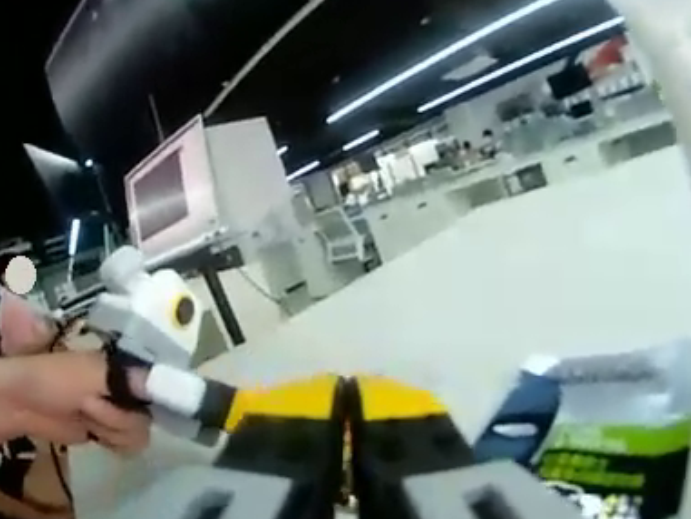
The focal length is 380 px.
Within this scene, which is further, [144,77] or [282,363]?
[144,77]

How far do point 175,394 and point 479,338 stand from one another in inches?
9.84

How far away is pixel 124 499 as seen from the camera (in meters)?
0.21

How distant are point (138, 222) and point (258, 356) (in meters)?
0.55

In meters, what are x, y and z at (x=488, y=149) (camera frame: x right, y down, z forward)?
(1.985, -1.471, 4.840)

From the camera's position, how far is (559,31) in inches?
154.25

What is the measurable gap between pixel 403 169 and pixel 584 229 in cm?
483.2

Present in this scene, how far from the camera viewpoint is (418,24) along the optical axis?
3569 millimetres

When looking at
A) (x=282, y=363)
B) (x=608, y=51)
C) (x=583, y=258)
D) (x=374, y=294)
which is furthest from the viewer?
(x=608, y=51)

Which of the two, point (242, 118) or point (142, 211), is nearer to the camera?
point (142, 211)

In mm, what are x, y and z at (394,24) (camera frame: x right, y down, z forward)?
(536, -2484, 3489)

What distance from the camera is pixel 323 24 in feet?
10.64

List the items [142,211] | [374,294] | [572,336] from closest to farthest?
[572,336] → [374,294] → [142,211]

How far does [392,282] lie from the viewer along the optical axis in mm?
649

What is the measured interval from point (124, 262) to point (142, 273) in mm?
16

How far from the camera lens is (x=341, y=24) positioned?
3.31m

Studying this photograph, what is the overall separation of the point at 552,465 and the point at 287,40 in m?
4.03

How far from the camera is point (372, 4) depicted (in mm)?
3054

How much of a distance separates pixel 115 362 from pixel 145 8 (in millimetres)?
716

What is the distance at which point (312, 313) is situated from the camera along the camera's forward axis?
0.64 meters

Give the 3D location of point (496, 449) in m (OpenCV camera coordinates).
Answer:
(0.078, 0.102, 0.173)

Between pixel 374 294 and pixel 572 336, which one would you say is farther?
pixel 374 294

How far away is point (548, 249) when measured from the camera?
46.4cm
